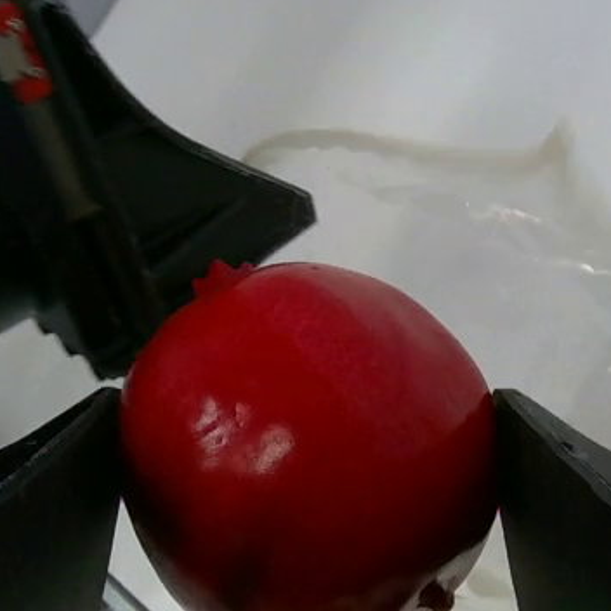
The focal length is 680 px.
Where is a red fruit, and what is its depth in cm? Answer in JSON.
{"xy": [308, 427], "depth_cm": 10.8}
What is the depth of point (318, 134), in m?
0.505
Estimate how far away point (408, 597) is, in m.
0.114
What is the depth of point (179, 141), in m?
0.194
